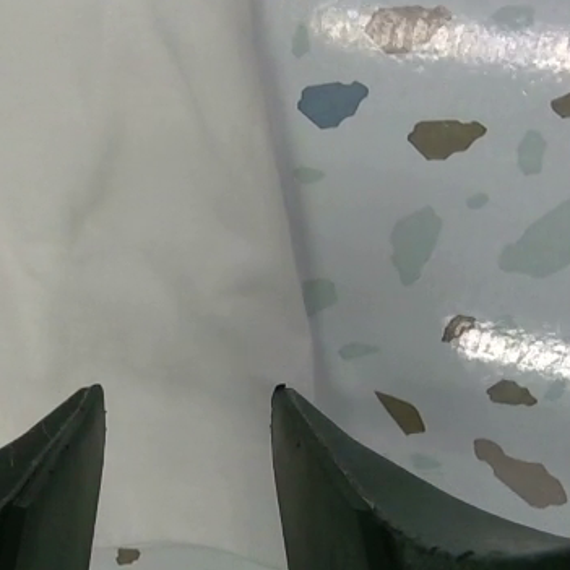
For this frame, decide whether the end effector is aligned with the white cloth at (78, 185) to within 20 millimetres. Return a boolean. False
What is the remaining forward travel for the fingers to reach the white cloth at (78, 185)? About 8.2 centimetres, forward only.
